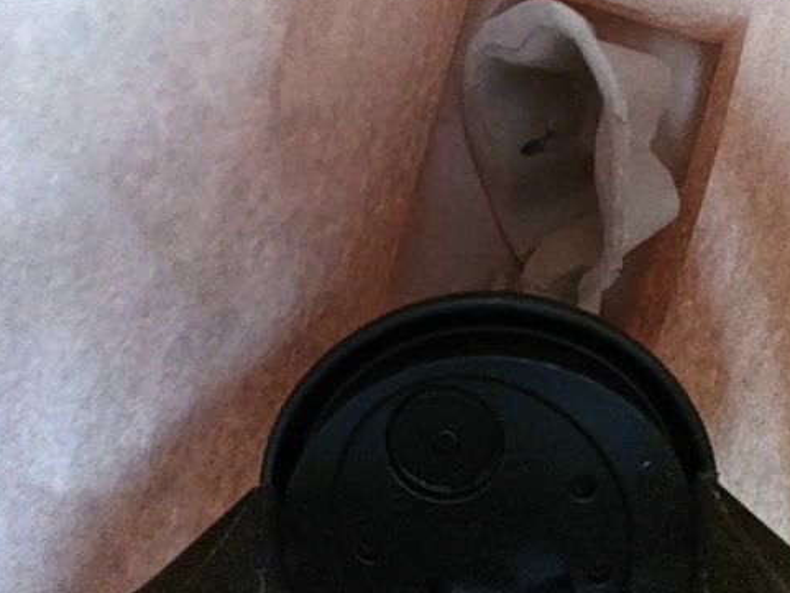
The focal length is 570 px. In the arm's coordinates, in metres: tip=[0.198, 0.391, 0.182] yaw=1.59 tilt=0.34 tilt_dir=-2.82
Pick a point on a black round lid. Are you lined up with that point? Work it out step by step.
Black round lid: at (482, 467)
Spot straight below the gripper: (483, 520)
Error right in the image ≈ 0.000 m
Error up in the image ≈ 0.014 m
Image right, in the arm's axes = (cos(yaw), sin(yaw)) = (cos(1.59), sin(1.59)) = (-0.019, 1.000)
Image up, in the arm's axes = (-sin(yaw), cos(yaw)) = (-1.000, -0.019)
Move = error right · image right + error up · image up = 0.000 · (-0.019, 1.000) + 0.014 · (-1.000, -0.019) = (-0.014, 0.000) m
New position = tip + move = (0.198, 0.391) + (-0.014, 0.000) = (0.184, 0.391) m
Distance to move = √((-0.014)² + 0.000²) = 0.014 m
Lined up (within 0.02 m)? 0.014 < 0.02, so yes
